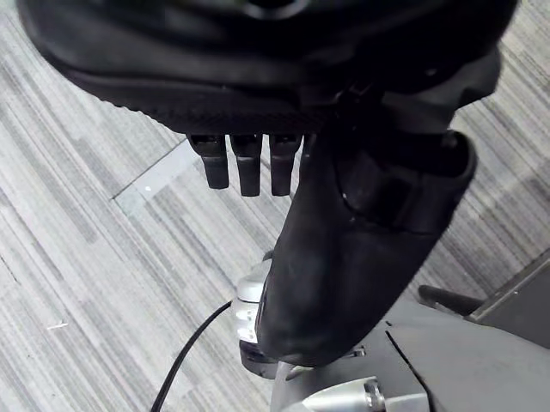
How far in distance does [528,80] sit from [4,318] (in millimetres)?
1549

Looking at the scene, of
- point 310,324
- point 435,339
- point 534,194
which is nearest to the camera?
point 310,324

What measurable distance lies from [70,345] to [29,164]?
52.3 centimetres

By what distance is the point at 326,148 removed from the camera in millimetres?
57

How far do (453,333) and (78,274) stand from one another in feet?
2.90

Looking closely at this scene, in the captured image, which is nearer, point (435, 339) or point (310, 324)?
point (310, 324)

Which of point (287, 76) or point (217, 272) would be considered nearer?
point (287, 76)

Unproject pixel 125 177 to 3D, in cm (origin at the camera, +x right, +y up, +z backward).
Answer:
(-44.5, 10.5, -72.4)

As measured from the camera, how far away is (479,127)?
0.65 m

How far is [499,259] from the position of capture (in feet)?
2.11

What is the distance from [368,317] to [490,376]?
0.06 meters

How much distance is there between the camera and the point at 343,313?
0.225 feet

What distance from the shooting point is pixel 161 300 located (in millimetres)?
698

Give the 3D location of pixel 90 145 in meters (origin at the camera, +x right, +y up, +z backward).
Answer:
(-0.552, 0.196, -0.736)

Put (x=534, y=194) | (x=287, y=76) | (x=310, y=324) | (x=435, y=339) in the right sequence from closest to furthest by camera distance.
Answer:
1. (x=287, y=76)
2. (x=310, y=324)
3. (x=435, y=339)
4. (x=534, y=194)

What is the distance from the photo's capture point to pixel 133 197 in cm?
70.9

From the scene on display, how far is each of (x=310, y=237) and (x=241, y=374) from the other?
28.87 inches

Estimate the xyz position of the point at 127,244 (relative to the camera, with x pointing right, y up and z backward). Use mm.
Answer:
(-430, -79, -707)

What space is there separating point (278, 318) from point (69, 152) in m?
0.92

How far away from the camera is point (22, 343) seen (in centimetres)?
71.8

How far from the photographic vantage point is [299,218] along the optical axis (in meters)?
0.07

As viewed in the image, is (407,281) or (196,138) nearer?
(407,281)

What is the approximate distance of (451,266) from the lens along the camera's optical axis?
642 millimetres
